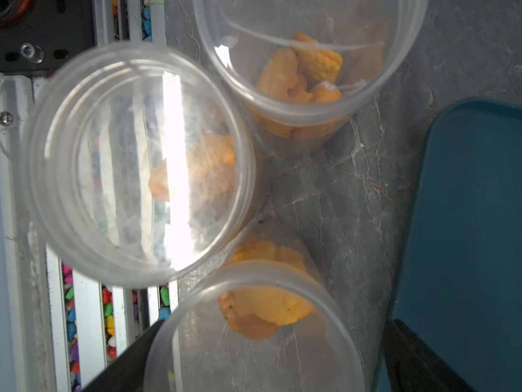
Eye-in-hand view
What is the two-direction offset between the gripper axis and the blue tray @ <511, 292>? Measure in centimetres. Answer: Right by 18.1 cm, down by 6.1 cm.
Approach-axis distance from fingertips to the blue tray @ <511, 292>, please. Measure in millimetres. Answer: 79 mm.
